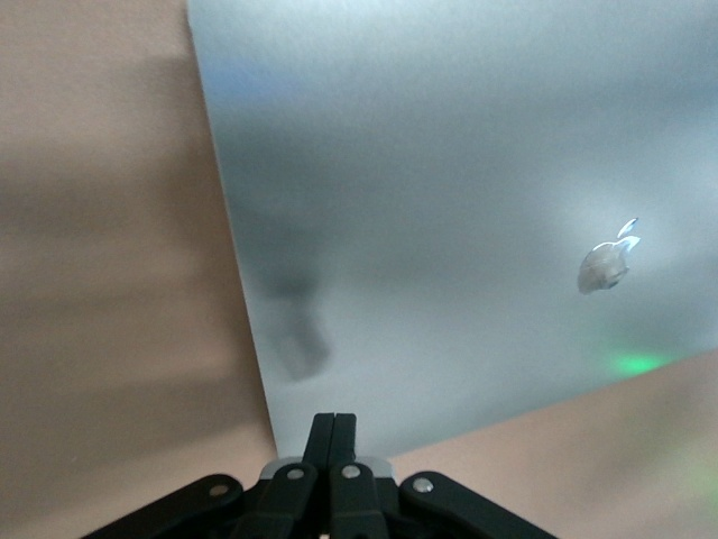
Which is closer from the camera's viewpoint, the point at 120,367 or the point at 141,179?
the point at 141,179

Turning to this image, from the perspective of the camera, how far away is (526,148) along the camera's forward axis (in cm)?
19.4

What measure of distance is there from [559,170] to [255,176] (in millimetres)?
140

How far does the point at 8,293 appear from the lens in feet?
0.50

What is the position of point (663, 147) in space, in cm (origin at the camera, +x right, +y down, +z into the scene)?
(15.4, -6.5, 22.0)

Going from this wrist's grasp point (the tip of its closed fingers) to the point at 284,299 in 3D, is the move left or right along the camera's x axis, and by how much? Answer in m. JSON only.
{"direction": "left", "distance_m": 0.022}

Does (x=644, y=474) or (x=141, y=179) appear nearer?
(x=141, y=179)

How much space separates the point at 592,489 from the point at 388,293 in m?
0.25

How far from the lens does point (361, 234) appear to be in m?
0.18

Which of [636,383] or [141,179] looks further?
[636,383]

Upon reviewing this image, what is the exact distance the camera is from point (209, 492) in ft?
0.35

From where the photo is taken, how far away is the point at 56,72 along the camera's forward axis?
136 mm

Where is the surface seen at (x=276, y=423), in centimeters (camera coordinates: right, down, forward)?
(-4.0, 6.9, 20.1)

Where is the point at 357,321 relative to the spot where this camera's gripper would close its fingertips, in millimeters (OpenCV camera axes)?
(8, -41, 32)

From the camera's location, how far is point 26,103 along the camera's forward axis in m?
0.14

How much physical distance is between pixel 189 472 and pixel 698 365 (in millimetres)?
338

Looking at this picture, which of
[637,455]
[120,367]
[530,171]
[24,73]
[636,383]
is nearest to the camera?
[24,73]

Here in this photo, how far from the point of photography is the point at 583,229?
8.71 inches

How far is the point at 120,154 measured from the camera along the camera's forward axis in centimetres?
14.9

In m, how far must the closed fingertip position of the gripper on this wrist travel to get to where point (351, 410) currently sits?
0.05

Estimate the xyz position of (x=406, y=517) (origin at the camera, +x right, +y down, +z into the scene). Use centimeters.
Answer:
(1.1, 6.0, 10.7)

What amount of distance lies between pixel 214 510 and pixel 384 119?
0.14 meters

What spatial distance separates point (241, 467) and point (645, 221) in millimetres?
246

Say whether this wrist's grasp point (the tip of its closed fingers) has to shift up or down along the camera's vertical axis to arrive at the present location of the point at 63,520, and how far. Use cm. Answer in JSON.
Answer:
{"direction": "down", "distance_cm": 4.6}

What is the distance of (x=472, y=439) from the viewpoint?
10.13 inches

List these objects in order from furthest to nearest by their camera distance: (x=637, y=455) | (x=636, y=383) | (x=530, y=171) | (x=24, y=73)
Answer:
1. (x=637, y=455)
2. (x=636, y=383)
3. (x=530, y=171)
4. (x=24, y=73)

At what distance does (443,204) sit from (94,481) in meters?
0.19
